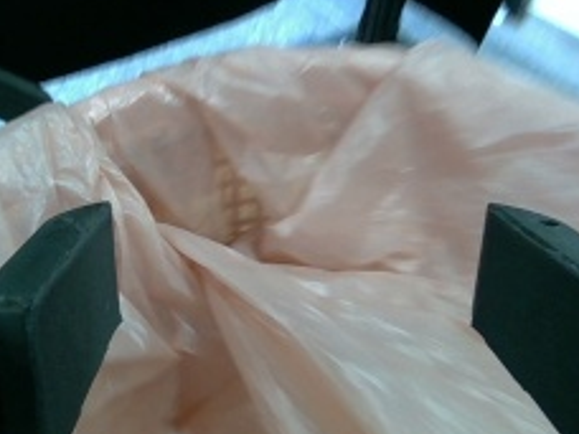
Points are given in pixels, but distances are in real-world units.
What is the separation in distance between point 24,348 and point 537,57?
195.8 centimetres

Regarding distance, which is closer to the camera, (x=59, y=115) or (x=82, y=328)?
(x=82, y=328)

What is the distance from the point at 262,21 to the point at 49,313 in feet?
5.41

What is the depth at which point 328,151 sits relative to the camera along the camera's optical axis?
0.24 metres

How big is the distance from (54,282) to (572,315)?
7.1 centimetres

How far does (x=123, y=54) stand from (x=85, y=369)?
4.587ft

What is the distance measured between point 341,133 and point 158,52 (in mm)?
1304

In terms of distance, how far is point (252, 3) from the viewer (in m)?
1.54

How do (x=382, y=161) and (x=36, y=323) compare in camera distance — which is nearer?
(x=36, y=323)

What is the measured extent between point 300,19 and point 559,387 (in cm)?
165.5

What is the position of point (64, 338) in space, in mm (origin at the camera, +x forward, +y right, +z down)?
(71, -30, 16)

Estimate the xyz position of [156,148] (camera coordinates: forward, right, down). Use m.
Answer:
(0.209, -0.052, -0.026)

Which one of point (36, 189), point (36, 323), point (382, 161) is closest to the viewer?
point (36, 323)

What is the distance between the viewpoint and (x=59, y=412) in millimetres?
69

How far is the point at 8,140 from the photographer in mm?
169

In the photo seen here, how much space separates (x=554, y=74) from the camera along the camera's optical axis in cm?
171.8

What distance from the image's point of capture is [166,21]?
1.38 m

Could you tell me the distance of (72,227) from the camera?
84mm

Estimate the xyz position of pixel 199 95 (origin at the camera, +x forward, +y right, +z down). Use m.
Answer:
(0.208, -0.035, -0.047)

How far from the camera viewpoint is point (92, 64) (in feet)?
4.29

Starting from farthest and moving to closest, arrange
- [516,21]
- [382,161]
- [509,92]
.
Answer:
[516,21], [382,161], [509,92]

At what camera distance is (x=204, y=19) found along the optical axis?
4.798 ft

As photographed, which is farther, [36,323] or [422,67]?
[422,67]
